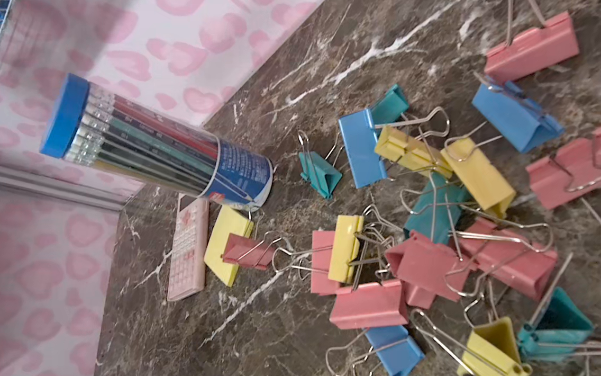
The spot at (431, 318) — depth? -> Roughly 9.3 inches.
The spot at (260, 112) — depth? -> Roughly 19.2 inches.
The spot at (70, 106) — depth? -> Roughly 11.8 inches.
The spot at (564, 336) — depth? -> Roughly 5.5 inches.
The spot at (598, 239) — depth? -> Roughly 6.8 inches.
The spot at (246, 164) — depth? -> Roughly 15.8 inches.
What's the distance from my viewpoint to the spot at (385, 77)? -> Roughly 12.8 inches.
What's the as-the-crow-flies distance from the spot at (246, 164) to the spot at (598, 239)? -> Roughly 12.5 inches.
